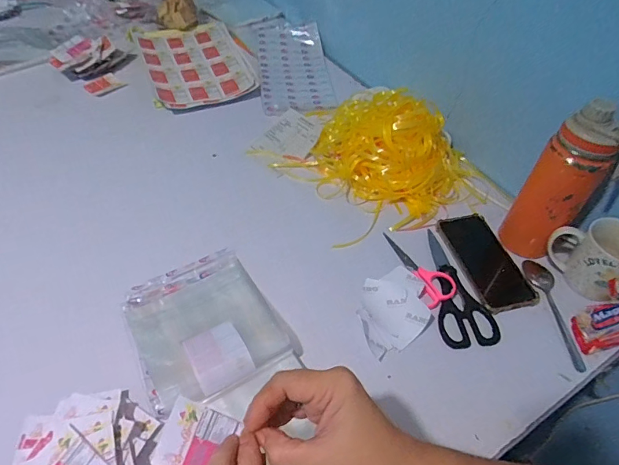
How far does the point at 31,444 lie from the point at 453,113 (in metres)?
0.818

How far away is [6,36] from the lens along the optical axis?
998mm

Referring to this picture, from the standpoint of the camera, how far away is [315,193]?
28.33 inches

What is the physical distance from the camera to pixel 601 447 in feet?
2.658

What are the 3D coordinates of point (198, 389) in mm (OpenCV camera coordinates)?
(-120, 169, 455)

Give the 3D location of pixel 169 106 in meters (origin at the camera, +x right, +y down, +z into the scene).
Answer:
(-0.283, -0.254, 0.854)

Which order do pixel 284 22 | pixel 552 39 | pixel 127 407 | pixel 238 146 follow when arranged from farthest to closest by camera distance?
pixel 284 22 > pixel 238 146 > pixel 552 39 > pixel 127 407

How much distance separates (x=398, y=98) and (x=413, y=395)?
18.69 inches

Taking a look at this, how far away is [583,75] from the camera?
53.4 cm

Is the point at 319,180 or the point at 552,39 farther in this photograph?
the point at 319,180

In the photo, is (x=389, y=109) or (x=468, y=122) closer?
(x=389, y=109)

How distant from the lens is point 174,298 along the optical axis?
1.822 feet

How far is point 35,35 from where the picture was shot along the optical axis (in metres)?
1.019

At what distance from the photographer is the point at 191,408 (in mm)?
320

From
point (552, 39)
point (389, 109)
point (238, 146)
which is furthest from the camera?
point (238, 146)

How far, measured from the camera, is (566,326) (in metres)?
0.569

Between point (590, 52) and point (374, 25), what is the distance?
1.592 ft

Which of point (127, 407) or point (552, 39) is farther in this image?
point (552, 39)

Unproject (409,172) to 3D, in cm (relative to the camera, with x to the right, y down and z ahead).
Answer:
(16.3, -9.8, 69.6)

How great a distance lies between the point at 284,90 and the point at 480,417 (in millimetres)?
704

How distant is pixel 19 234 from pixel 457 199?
2.337 feet

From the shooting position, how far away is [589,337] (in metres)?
0.553

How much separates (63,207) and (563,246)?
80.1 cm
